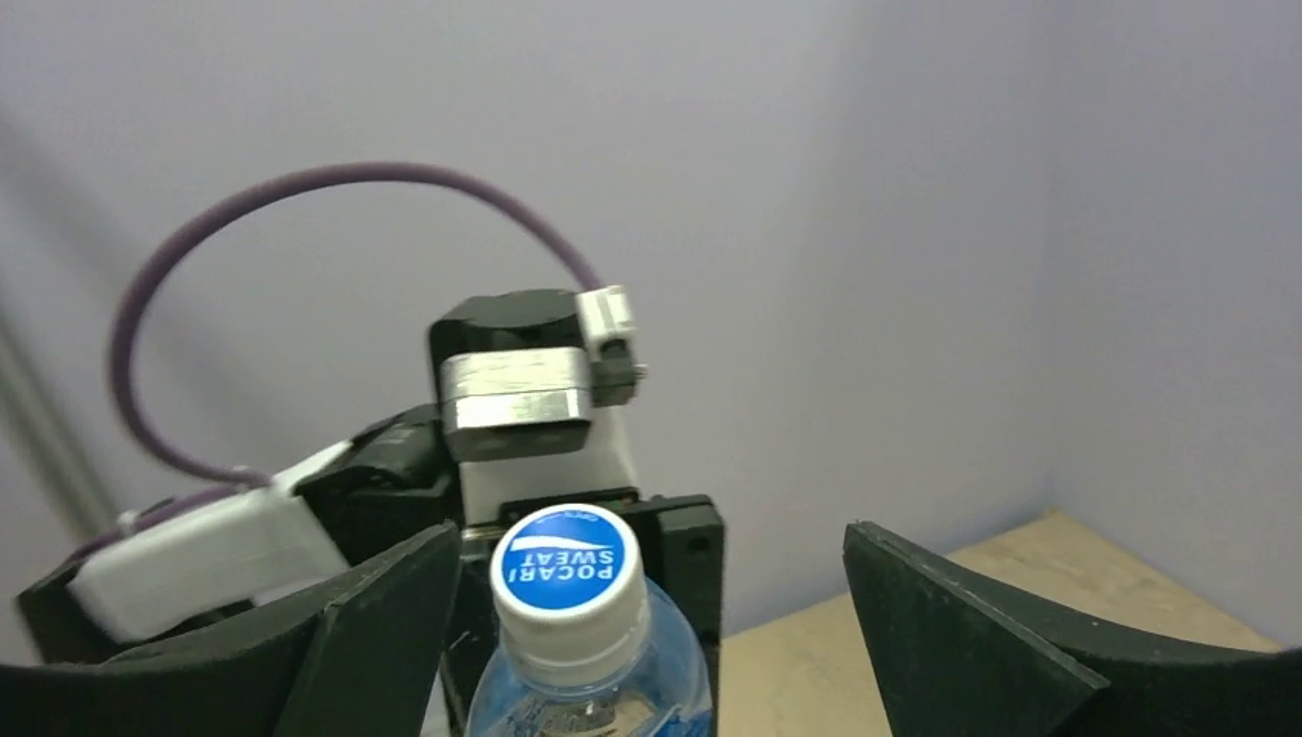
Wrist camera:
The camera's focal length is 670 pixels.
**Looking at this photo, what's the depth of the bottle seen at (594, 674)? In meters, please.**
The bottle seen at (594, 674) sits about 0.134 m away.

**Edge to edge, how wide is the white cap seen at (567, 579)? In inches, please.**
Somewhere near 1.2 in.

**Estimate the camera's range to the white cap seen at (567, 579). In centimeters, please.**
I'd estimate 12.9 cm.

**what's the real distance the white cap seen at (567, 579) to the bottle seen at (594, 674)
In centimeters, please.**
Looks like 2.2 cm.

